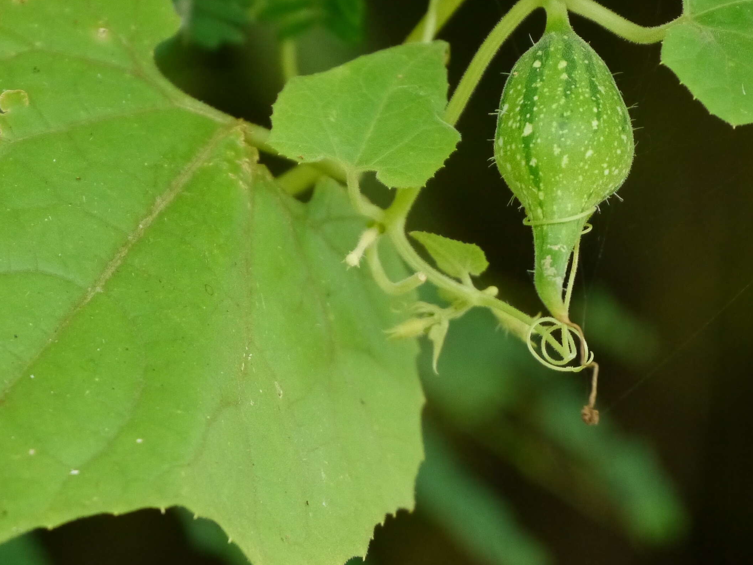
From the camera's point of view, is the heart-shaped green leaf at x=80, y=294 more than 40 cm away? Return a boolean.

False

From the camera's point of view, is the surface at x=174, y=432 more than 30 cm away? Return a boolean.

False

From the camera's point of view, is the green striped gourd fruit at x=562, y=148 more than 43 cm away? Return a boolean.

False

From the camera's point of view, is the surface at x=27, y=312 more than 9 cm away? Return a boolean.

True

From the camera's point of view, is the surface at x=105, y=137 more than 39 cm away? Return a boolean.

False

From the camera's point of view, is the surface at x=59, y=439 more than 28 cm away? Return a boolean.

False

